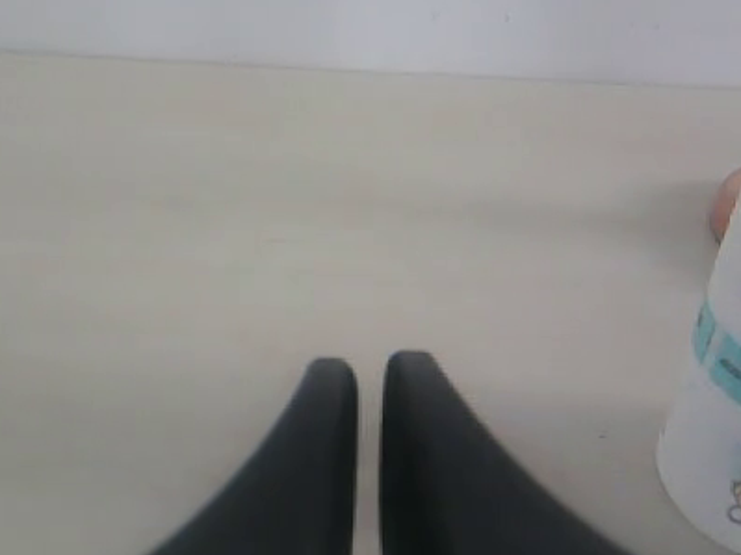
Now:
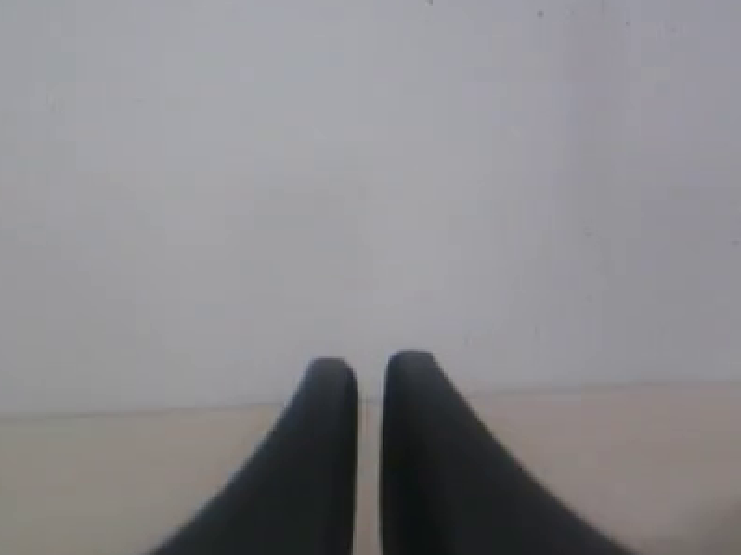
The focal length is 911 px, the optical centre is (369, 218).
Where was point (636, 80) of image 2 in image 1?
out of view
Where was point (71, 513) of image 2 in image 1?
[26, 138]
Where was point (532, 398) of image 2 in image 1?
[493, 83]
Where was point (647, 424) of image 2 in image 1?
[602, 115]
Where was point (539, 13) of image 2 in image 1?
out of view
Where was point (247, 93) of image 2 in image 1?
out of view
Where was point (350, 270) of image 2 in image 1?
out of view
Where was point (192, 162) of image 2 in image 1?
out of view
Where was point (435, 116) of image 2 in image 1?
out of view
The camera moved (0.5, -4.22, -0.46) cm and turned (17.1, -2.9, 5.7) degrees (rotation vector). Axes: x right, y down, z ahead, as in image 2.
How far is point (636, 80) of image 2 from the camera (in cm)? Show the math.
Same point in image 1: out of view, so can't triangulate
Estimated depth ≈ 63.0 cm
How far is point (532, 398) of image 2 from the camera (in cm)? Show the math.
Same point in image 1: (493, 83)
Lens distortion: small
With the camera's turn undone = (493, 83) rotated by (-17.1, 2.9, -5.7) degrees = (540, 342)
Disparity in y = 342 - 398 = -56 px
Pixels from centre = 342 - 218 = 124 px
Depth = (focal length * move down - pixels from centre * move ahead) / disparity = (911 * (-4.22) - 124 * (-0.46)) / (-56) = (-3844.42 - (-57.04)) / (-56) = -3787.38 / (-56) = 67.6 cm
